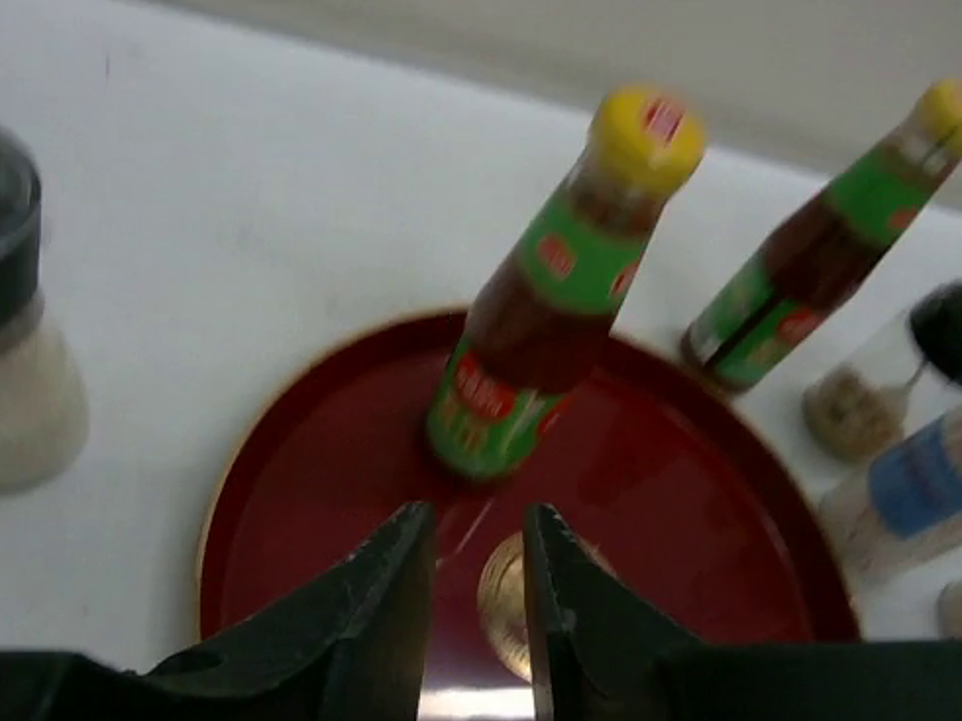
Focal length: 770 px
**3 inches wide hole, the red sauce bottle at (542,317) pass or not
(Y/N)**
Y

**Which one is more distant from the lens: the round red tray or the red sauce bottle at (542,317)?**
The round red tray

